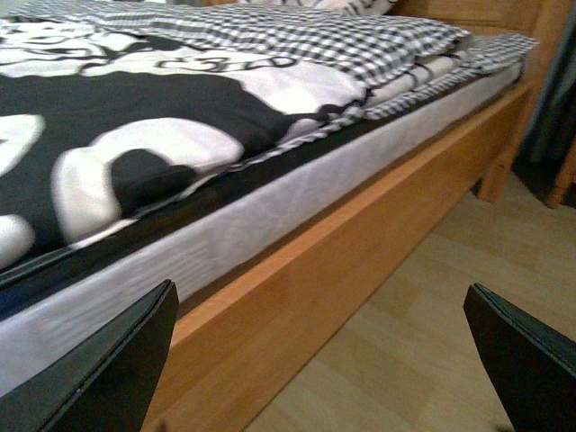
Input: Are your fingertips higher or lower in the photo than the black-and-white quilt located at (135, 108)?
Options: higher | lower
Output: lower
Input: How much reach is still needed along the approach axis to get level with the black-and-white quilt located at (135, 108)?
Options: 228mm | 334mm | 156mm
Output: 228mm
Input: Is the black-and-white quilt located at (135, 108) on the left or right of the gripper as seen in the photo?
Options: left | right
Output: left
